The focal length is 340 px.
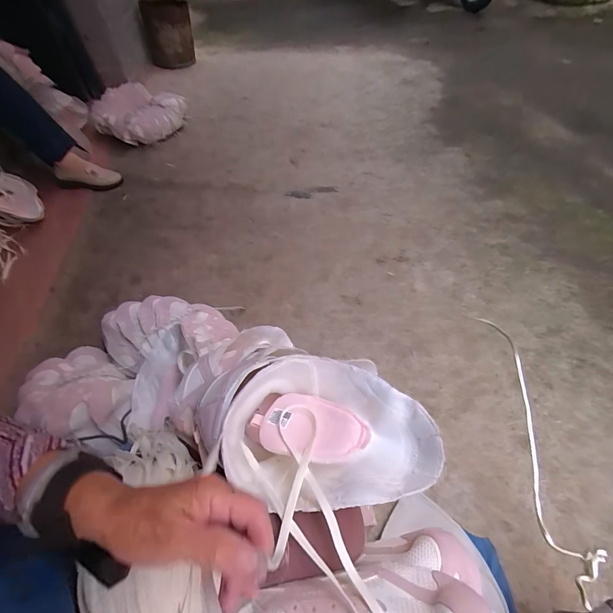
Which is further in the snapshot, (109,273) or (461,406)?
(109,273)

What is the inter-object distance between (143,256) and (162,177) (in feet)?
1.485

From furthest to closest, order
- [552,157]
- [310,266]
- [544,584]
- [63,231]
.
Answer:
[552,157] → [63,231] → [310,266] → [544,584]

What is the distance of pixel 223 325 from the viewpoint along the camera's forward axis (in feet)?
2.844

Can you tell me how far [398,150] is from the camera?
1.518 m

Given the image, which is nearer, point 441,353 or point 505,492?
point 505,492

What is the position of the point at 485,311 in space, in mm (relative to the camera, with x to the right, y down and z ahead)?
(531, 14, 1020)

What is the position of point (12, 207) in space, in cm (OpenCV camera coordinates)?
(-110.5, -37.3, 129.5)

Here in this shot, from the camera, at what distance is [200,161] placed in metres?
1.664

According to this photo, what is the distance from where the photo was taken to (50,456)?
0.894 feet

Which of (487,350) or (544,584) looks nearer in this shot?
(544,584)

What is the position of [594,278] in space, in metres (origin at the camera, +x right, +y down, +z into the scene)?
(0.891, -0.087, 1.063)

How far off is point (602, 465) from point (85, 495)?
964 millimetres

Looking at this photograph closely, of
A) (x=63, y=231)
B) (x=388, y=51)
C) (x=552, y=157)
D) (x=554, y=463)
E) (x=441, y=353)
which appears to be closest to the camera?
(x=554, y=463)

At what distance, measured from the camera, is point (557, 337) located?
95.3cm

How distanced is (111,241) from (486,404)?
52.56 inches

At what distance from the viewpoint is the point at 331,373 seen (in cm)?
41.7

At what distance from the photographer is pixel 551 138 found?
1.573 m

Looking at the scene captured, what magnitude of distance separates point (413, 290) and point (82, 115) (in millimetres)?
1845

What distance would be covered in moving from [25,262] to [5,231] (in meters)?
0.174

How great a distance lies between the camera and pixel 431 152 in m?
1.489

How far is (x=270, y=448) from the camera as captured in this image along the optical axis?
38.1 cm

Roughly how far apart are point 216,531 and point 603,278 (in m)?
1.296
